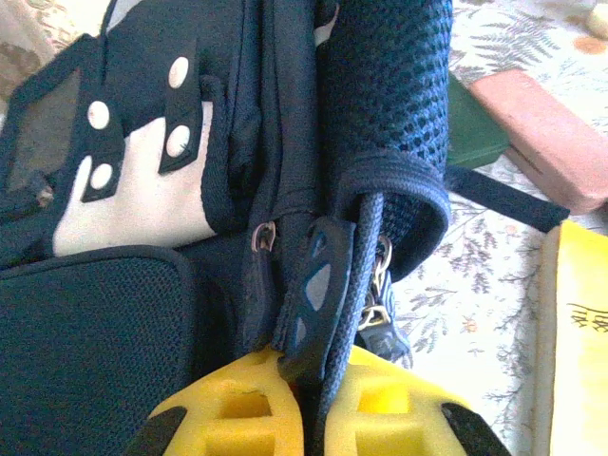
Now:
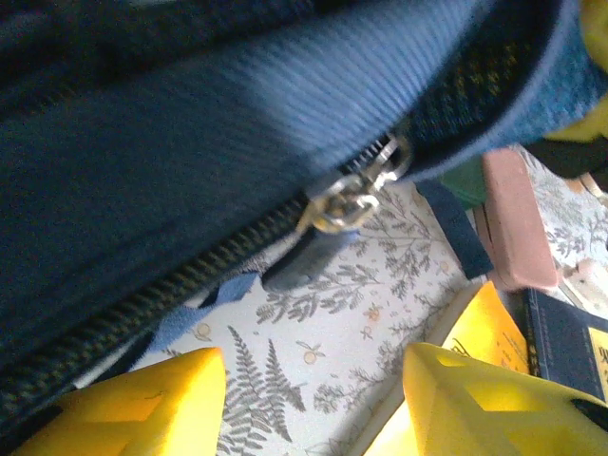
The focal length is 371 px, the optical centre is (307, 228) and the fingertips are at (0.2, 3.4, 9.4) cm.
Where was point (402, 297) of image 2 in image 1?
[488, 290]
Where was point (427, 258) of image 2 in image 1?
[489, 234]
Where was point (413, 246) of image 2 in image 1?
[468, 232]
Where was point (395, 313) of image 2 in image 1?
[490, 310]
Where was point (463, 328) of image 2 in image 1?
[569, 285]
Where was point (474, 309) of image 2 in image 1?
[567, 257]
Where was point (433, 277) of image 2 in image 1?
[507, 249]
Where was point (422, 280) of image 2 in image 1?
[497, 260]
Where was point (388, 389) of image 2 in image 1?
[531, 392]
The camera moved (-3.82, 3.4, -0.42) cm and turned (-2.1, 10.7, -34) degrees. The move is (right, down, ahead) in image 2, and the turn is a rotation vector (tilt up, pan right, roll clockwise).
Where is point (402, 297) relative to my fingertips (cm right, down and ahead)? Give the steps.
Same point in image 1: (488, 290)
Lens distortion: small
Without the rotation = (488, 290) rotated by (2.1, -10.7, 34) degrees = (355, 339)
Disparity in x = 355 - 402 = -47 px
Pixels from centre = 355 - 307 = 48 px
Depth = (focal length · move right - pixels from centre · move ahead) / disparity = (371 · (-3.82) - 48 · (-0.42)) / (-47) = (-1417.22 - (-20.16)) / (-47) = -1397.06 / (-47) = 29.7 cm
Right of the camera = (x - centre x) · depth / focal length = (402 - 307) · 29.7 / 371 = 7.6 cm
Down from the camera = (y - centre y) · depth / focal length = (297 - 228) · 29.7 / 371 = 5.5 cm
From the fingertips = (right, down, depth) - fingertips = (7.6, 5.5, 29.7) - (0.2, 3.4, 9.4) = (7.4, 2.1, 20.3) cm
If I closed now, would that point be between the fingertips? no
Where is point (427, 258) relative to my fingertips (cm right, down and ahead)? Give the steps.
Same point in image 1: (489, 234)
Lens distortion: small
Without the rotation = (489, 234) rotated by (2.1, -10.7, 34) degrees = (385, 296)
Disparity in x = 385 - 427 = -42 px
Pixels from centre = 385 - 307 = 78 px
Depth = (focal length · move right - pixels from centre · move ahead) / disparity = (371 · (-3.82) - 78 · (-0.42)) / (-42) = (-1417.22 - (-32.76)) / (-42) = -1384.46 / (-42) = 33.0 cm
Right of the camera = (x - centre x) · depth / focal length = (427 - 307) · 33.0 / 371 = 10.7 cm
Down from the camera = (y - centre y) · depth / focal length = (258 - 228) · 33.0 / 371 = 2.7 cm
From the fingertips = (right, down, depth) - fingertips = (10.7, 2.7, 33.0) - (0.2, 3.4, 9.4) = (10.5, -0.7, 23.6) cm
If I closed now, would that point be between the fingertips? no
